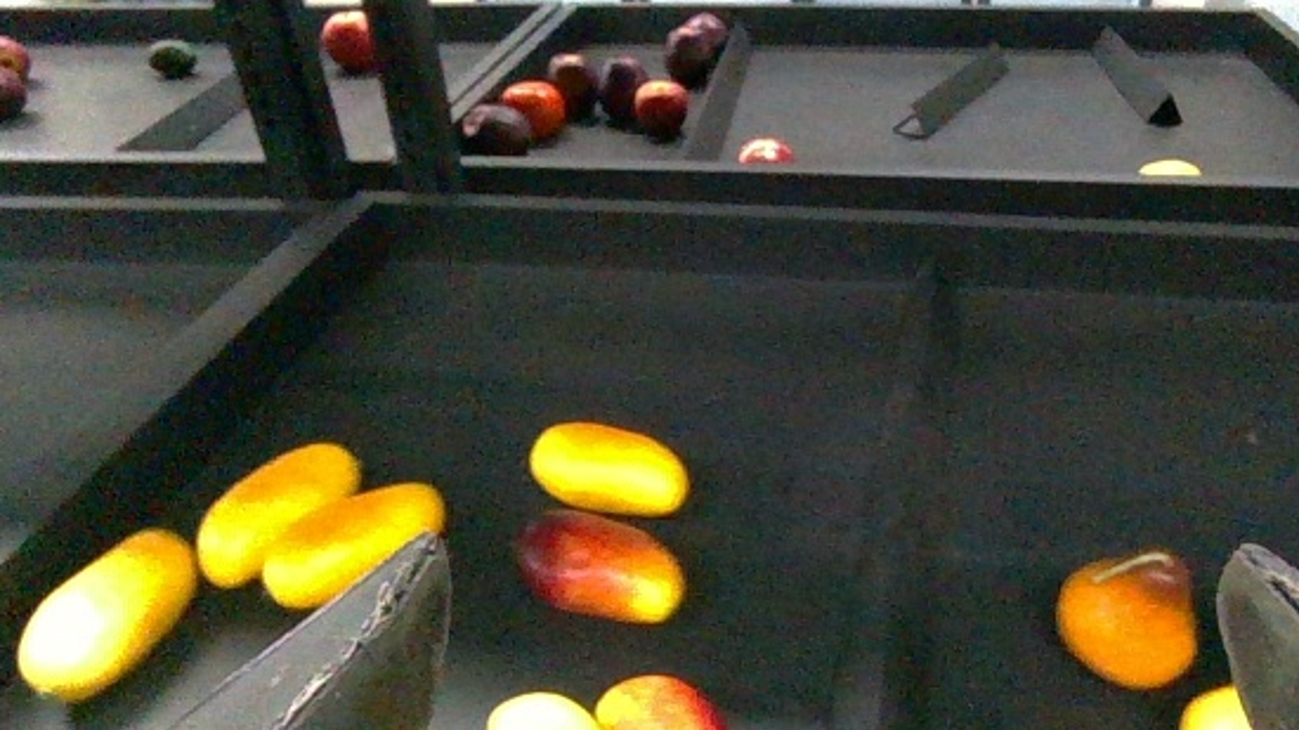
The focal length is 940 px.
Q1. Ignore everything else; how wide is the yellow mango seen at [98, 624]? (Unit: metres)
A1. 0.07 metres

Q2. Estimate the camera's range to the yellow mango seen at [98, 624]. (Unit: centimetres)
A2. 55 centimetres

